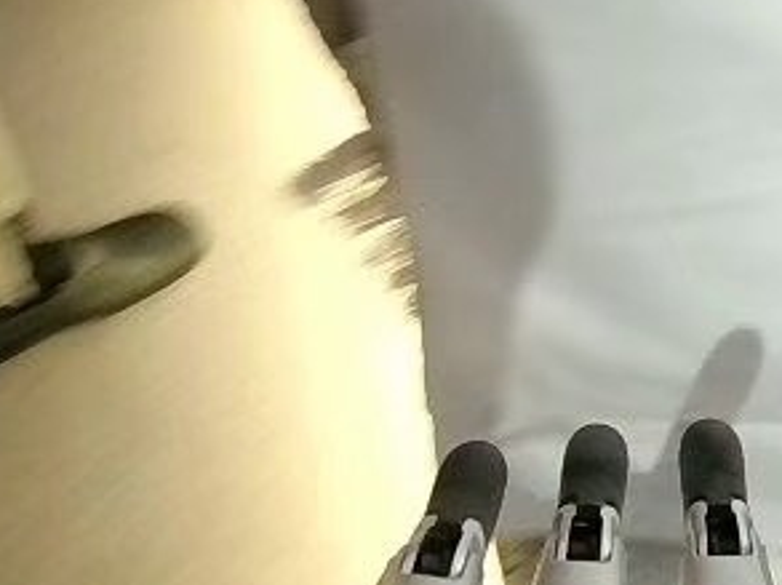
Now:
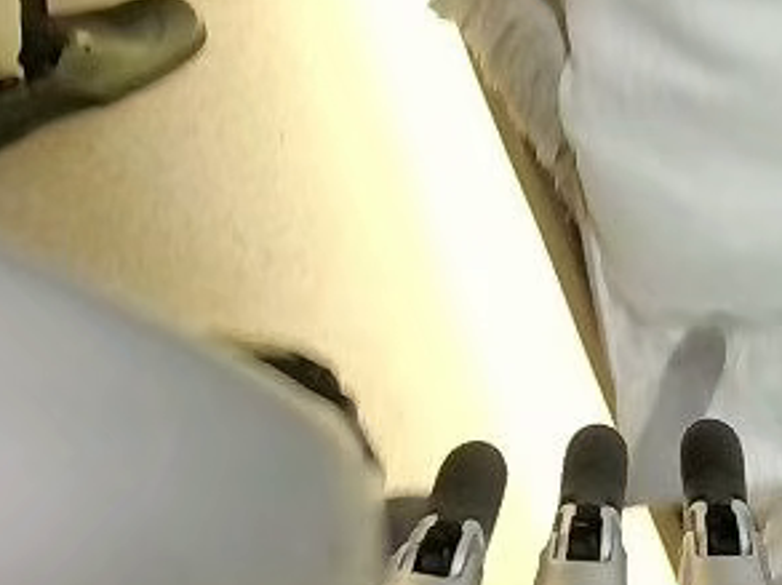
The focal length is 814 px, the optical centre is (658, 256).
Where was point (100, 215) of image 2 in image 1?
[104, 409]
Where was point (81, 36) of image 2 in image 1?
[93, 252]
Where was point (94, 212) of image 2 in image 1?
[100, 407]
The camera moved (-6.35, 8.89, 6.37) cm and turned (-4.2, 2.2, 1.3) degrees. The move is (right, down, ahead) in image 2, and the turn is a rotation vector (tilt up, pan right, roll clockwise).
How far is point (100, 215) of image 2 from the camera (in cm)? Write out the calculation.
Match in image 1: (104, 409)
Lens distortion: small
Corrected for the turn = (104, 409) rotated by (4.2, -2.2, -1.3) degrees = (67, 364)
Disparity in y = 364 − 215 = 149 px
Pixels from centre = 364 − 256 = 108 px
Depth = (focal length × move down − pixels from centre × move ahead) / disparity = (814 × 8.89 − 108 × 6.37) / 149 = (7236.46 − 687.96) / 149 = 6548.5 / 149 = 43.9 cm
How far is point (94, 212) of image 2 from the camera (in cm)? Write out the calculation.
Match in image 1: (100, 407)
Lens distortion: small
Corrected for the turn = (100, 407) rotated by (4.2, -2.2, -1.3) degrees = (63, 362)
Disparity in y = 362 − 212 = 150 px
Pixels from centre = 362 − 256 = 106 px
Depth = (focal length × move down − pixels from centre × move ahead) / disparity = (814 × 8.89 − 106 × 6.37) / 150 = (7236.46 − 675.22) / 150 = 6561.24 / 150 = 43.7 cm
